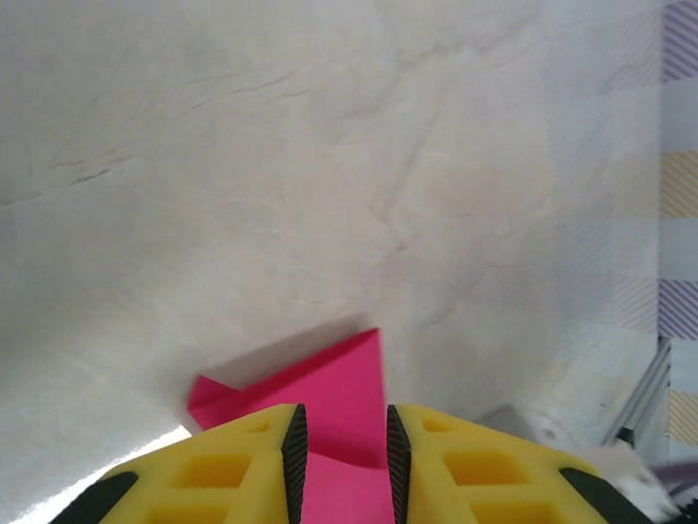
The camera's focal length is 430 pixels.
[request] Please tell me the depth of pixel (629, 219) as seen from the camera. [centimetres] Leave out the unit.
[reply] 43.7
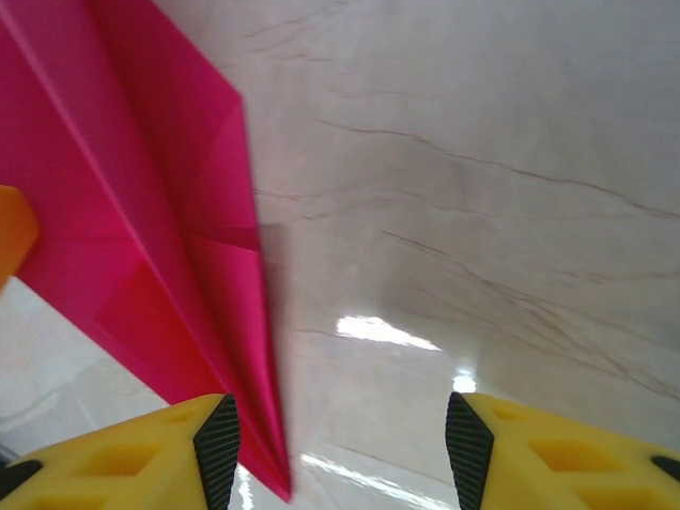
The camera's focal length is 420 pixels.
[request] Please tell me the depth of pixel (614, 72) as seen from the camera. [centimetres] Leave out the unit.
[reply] 7.6
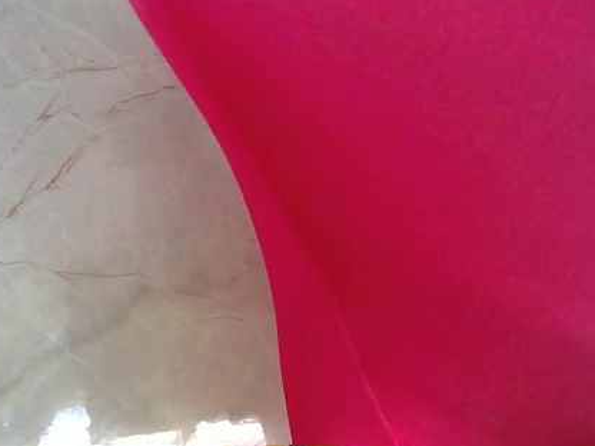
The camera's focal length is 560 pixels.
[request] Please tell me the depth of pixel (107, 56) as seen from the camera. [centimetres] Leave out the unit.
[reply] 10.2
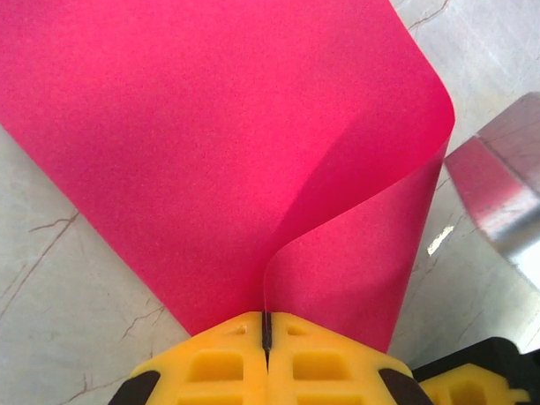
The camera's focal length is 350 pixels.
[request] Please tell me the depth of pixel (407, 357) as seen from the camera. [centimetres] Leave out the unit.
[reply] 12.1
